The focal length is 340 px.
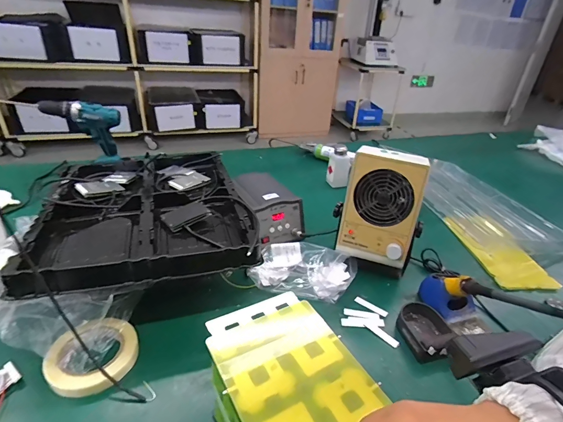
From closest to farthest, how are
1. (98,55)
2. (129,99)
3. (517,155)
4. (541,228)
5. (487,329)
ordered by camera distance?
(487,329) → (541,228) → (517,155) → (98,55) → (129,99)

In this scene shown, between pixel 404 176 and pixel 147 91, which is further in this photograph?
pixel 147 91

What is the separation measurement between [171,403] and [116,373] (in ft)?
0.294

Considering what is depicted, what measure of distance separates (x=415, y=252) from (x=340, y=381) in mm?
467

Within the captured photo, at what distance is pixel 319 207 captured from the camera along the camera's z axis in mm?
1065

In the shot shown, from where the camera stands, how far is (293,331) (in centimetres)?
40.4

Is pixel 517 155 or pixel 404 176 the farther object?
pixel 517 155

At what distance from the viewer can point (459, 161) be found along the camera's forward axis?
143.3 centimetres

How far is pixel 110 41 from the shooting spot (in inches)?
87.42

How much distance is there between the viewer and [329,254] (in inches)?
27.16

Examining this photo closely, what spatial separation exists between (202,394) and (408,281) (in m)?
0.450

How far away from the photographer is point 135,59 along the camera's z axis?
7.743 feet

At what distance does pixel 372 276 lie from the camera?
70.0 cm

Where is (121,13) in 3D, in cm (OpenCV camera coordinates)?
(-101.4, -125.3, 220.8)

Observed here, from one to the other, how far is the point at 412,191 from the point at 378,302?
221mm

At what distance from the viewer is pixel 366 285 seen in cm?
67.8

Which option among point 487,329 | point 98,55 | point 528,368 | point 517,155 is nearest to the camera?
point 528,368

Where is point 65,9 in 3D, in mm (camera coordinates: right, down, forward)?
(-1332, -1244, 2162)

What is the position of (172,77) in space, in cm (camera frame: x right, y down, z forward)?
(-77.9, -95.8, 248.0)

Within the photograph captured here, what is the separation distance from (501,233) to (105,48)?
97.49 inches

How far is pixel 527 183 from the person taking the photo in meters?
1.328

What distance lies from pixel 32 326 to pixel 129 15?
7.581 ft

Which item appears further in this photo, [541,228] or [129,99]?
[129,99]
